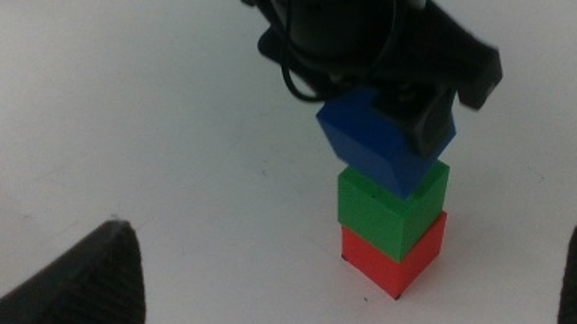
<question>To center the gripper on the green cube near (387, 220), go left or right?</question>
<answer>right</answer>
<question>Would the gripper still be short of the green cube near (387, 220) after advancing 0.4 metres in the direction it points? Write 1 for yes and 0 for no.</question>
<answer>0</answer>
